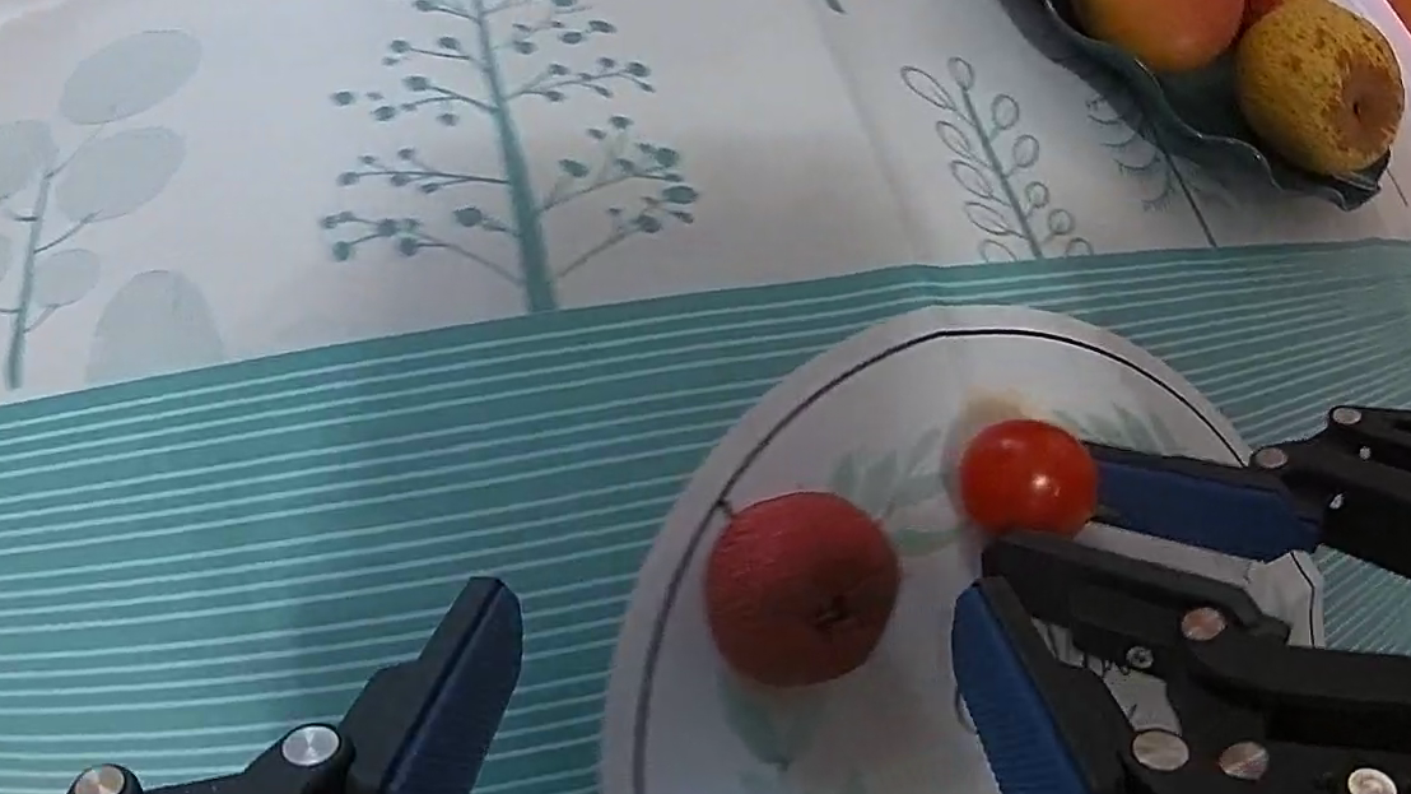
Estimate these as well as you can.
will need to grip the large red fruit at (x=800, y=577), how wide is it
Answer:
I'd say 32 millimeters.
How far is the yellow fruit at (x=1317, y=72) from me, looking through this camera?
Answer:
Estimated at 192 millimeters.
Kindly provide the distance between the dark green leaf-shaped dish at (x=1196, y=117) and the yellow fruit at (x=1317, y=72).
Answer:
51 millimeters
